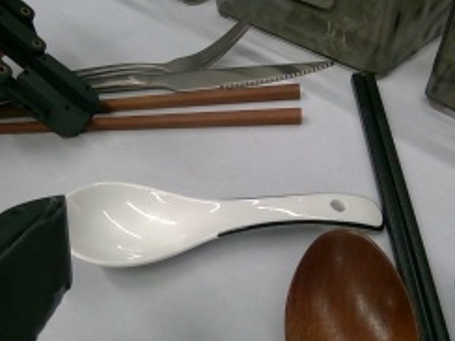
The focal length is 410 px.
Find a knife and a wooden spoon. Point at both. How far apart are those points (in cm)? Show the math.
Knife: at (237, 77), depth ≈ 24.9 cm
Wooden spoon: at (351, 334), depth ≈ 13.2 cm
Difference across the image ≈ 11.8 cm
Depth difference = 24.9 - 13.2 = 11.7 cm
Distance = sqrt(difference across the image^2 + depth difference^2) = sqrt(11.8^2 + 11.7^2) = 16.6 cm
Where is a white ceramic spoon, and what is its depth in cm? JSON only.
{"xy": [135, 224], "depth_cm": 16.8}
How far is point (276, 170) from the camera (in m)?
0.195
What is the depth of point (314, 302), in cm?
13.8
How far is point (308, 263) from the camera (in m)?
0.143
